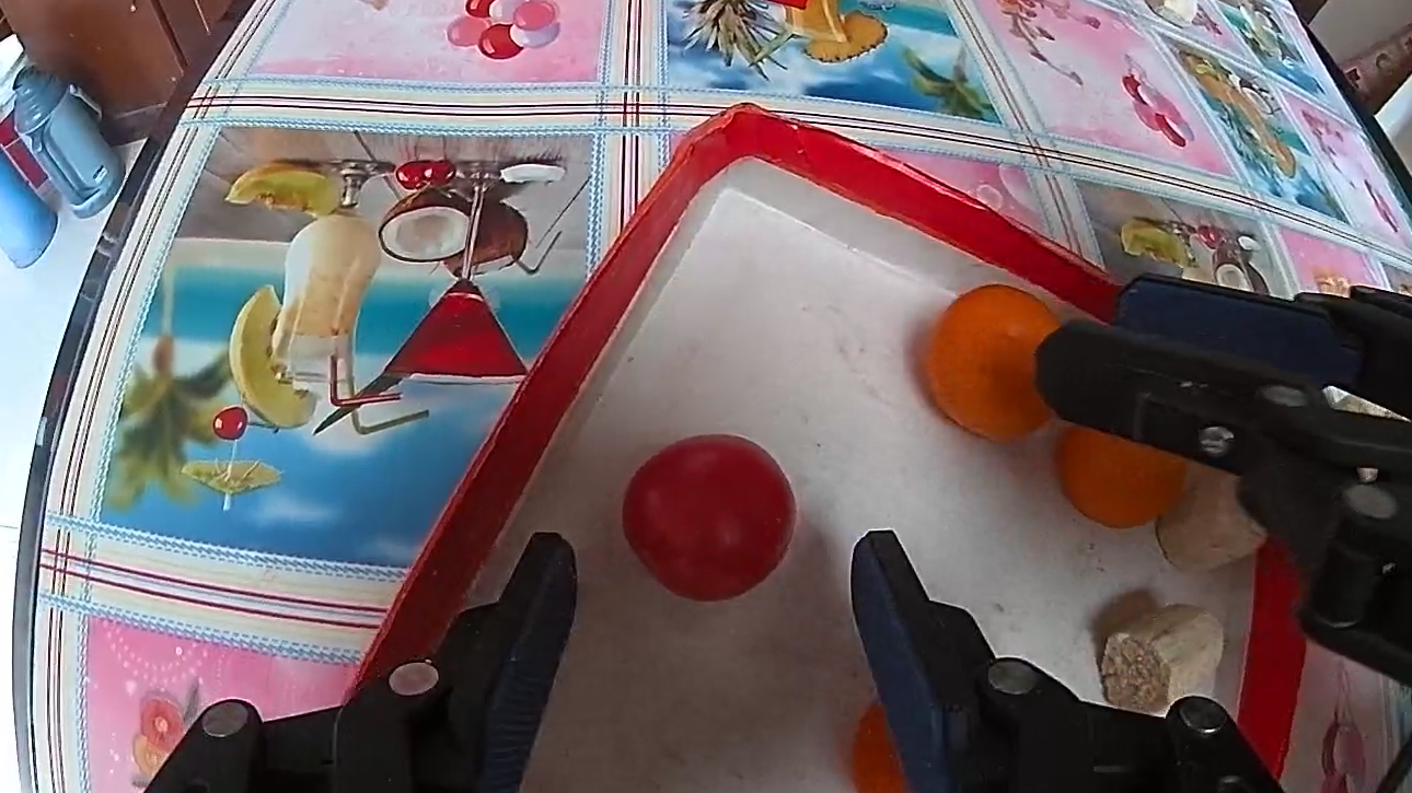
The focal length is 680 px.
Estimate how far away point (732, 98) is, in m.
0.20
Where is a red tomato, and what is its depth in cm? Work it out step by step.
Location: (709, 515)
Edges: (644, 566), (779, 465)
Apparent size = √((779 − 644)² + (566 − 465)²) = 169 px
True size ≈ 3.1 cm
Distance = focal length × true size / apparent size = 680 × 3.1 / 169 = 12.5 cm
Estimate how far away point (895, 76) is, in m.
0.22
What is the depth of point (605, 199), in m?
0.18
